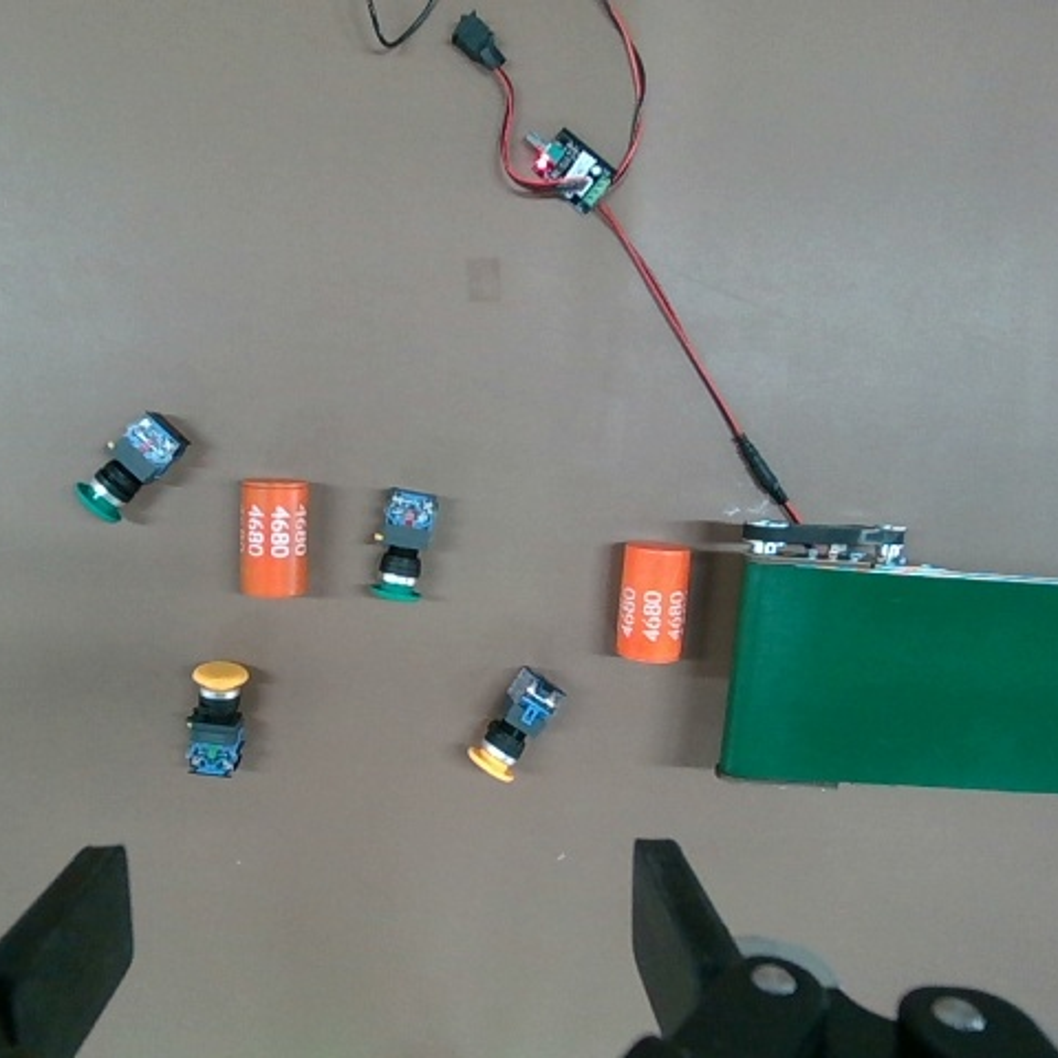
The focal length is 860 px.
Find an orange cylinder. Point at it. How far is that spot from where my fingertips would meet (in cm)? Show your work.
Where the fingertips would meet: pixel (387, 861), depth: about 16.4 cm
Orange cylinder: pixel (651, 616), depth: about 58.9 cm
Forward = object depth - fingertip depth = 58.9 - 16.4 = 42.5 cm
Right of the fingertips: about 15.5 cm
Down from the fingertips: about -0.9 cm
Total distance = sqrt(forward^2 + right^2 + down^2) = sqrt(42.5^2 + 15.5^2 + (-0.9)^2) = 45.2 cm
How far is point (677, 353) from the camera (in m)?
0.605
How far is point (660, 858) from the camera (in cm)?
14.0
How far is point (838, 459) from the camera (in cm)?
61.8
